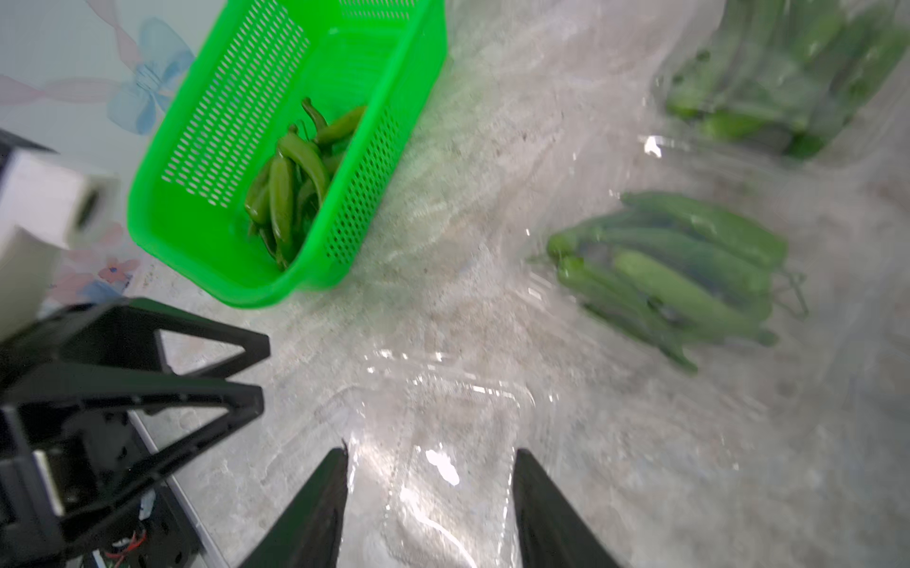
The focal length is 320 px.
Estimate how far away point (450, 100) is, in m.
0.35
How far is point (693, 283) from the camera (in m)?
0.21
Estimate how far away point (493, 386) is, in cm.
26.7
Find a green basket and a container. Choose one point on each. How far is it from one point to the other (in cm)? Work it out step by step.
Green basket: pixel (349, 54), depth ≈ 41.9 cm
Container: pixel (769, 389), depth ≈ 21.3 cm
Difference across the image ≈ 48.4 cm
Depth difference = 41.9 − 21.3 = 20.6 cm
Distance = √(difference across the image² + depth difference²) = √(48.4² + 20.6²) = 52.6 cm
